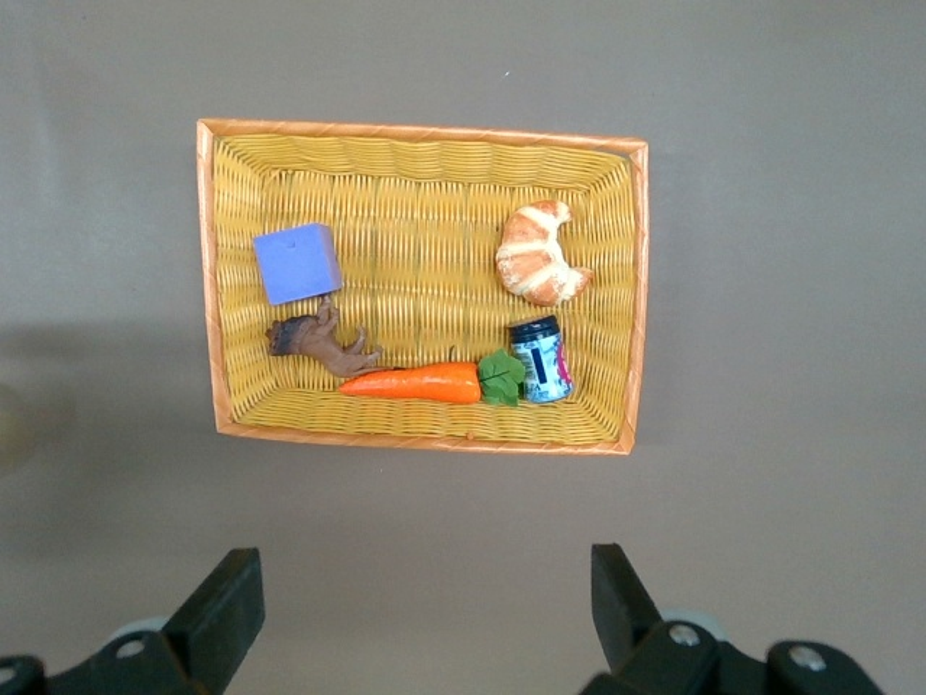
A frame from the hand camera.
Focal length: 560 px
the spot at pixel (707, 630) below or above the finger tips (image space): below
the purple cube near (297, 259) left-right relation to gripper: left
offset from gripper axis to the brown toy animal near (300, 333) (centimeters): 15 to the left; 3 up
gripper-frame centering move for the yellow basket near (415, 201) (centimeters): 3 to the left; 16 up
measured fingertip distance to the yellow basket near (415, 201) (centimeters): 43
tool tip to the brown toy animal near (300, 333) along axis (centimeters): 38
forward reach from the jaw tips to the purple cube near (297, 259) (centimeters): 35
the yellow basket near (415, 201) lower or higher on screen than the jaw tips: higher
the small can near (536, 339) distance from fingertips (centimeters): 37
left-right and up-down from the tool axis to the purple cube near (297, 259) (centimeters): 14 to the left; 10 up
